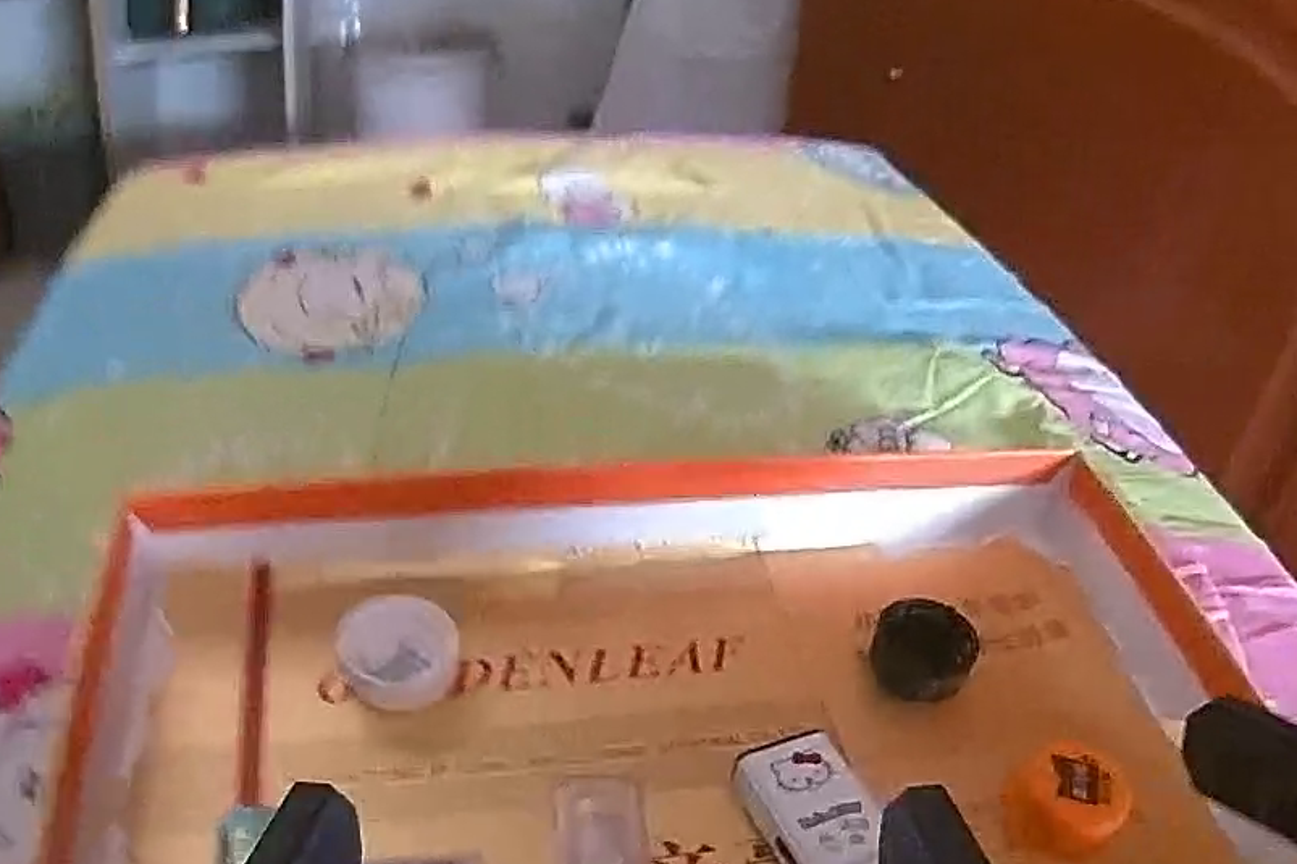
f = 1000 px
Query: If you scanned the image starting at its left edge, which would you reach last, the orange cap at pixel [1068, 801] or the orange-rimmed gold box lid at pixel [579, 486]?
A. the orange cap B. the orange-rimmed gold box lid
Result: A. the orange cap
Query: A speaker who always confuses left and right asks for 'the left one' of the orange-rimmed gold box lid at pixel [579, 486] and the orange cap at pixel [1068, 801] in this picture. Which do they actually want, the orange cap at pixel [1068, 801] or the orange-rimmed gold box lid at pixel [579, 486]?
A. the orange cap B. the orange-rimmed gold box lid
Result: A. the orange cap
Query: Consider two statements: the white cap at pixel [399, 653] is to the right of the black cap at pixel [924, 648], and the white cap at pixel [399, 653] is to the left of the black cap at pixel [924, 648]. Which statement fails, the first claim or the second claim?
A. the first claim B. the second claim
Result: A. the first claim
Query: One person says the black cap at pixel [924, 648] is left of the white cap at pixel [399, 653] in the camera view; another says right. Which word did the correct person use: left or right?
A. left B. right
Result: B. right
